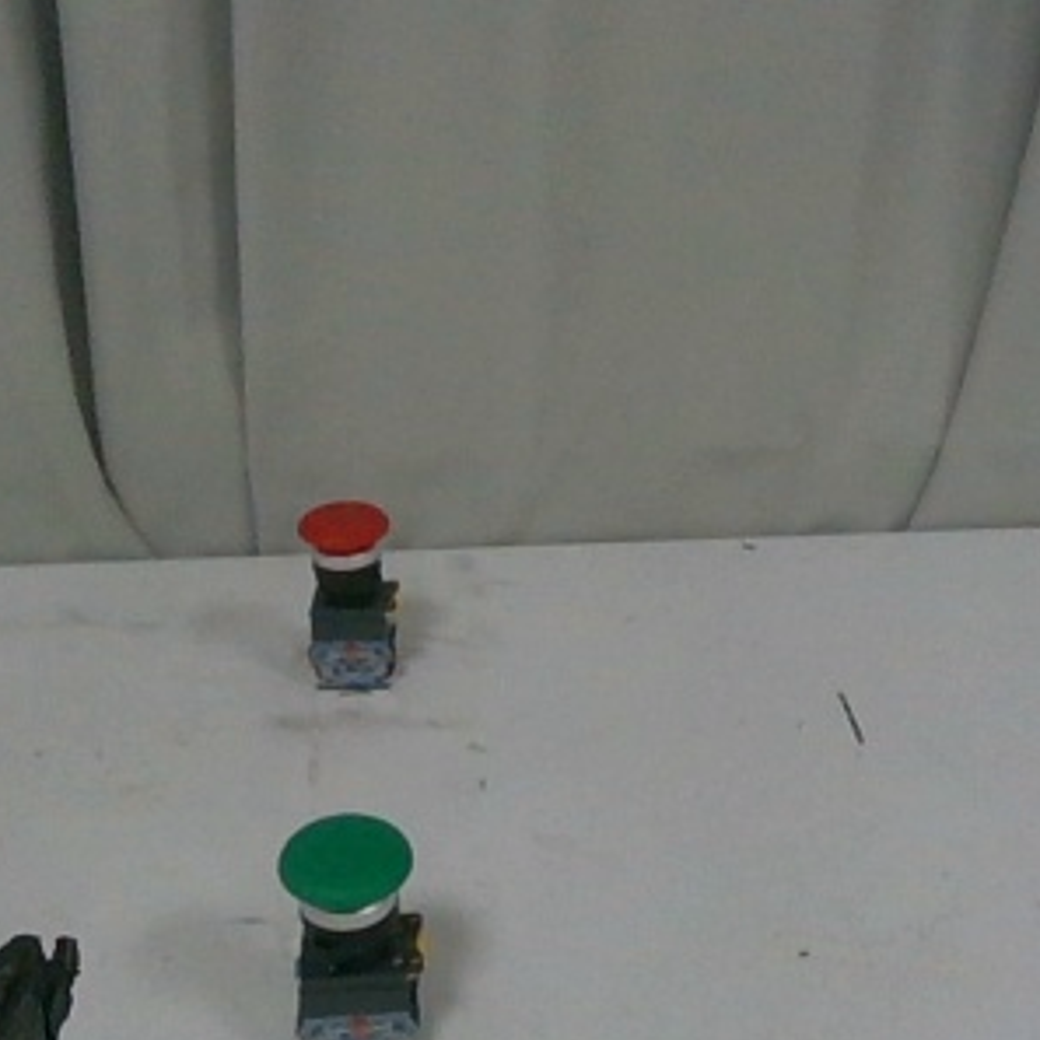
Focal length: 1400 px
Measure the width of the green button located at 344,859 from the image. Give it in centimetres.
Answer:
3.3 centimetres
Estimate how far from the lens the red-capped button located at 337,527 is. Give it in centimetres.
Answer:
Somewhere near 58.2 centimetres.
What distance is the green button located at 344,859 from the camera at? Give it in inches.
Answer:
Somewhere near 15.7 inches.
